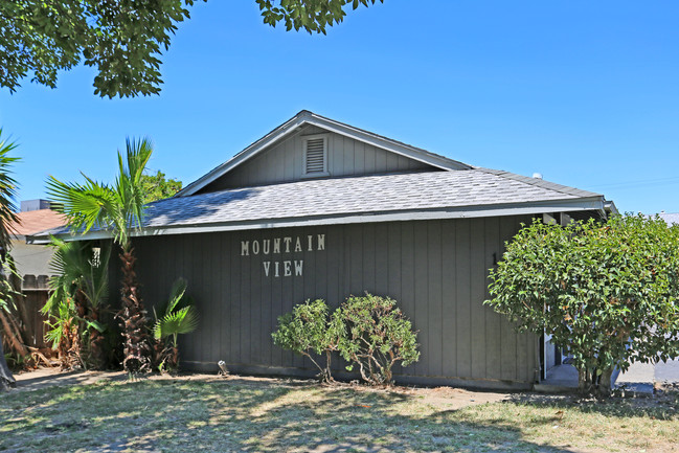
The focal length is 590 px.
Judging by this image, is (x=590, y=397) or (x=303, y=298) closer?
(x=590, y=397)

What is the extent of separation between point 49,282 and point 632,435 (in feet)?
33.5

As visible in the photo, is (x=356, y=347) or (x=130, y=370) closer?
(x=356, y=347)

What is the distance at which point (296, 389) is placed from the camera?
8.82 meters

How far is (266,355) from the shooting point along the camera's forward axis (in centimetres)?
1027

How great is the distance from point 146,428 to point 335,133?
6.96 meters

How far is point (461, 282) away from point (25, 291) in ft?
28.5

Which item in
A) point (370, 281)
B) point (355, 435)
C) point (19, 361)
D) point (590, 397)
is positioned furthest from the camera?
point (19, 361)

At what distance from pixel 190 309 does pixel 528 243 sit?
6.17 metres

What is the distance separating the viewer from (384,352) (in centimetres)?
849

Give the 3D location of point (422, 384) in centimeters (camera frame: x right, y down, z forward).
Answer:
(126, 240, 897)

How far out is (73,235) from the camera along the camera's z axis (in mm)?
10945

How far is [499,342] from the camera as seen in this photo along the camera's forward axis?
8.45 m

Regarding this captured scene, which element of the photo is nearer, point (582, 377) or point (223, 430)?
point (223, 430)

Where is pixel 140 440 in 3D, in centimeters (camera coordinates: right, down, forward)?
(-203, 219, 601)

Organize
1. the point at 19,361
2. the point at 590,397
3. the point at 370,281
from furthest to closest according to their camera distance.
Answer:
the point at 19,361 → the point at 370,281 → the point at 590,397

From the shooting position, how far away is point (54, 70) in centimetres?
1395

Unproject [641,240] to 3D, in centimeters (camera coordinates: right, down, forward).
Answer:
(356, 16, 693)

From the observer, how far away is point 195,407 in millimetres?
7645

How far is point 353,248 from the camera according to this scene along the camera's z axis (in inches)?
379

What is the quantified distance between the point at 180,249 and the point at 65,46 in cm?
410

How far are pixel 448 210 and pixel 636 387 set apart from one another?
3.61 metres

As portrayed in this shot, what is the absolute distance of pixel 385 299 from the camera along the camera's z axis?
9180 mm
